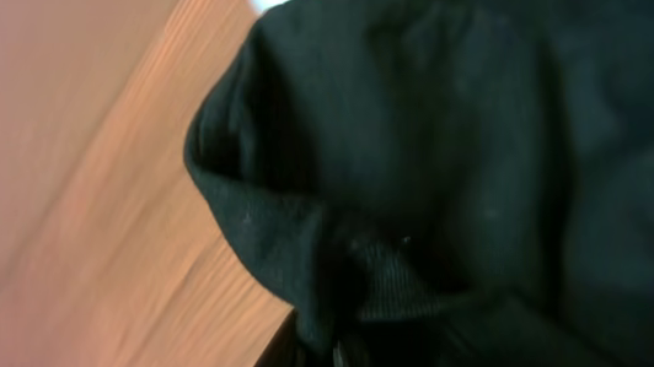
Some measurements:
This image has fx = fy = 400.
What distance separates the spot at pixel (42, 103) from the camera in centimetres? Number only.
47.1
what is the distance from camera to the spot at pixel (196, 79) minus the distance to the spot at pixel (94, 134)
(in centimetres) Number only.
-10.5
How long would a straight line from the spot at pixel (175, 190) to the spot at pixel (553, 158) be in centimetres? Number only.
35.5
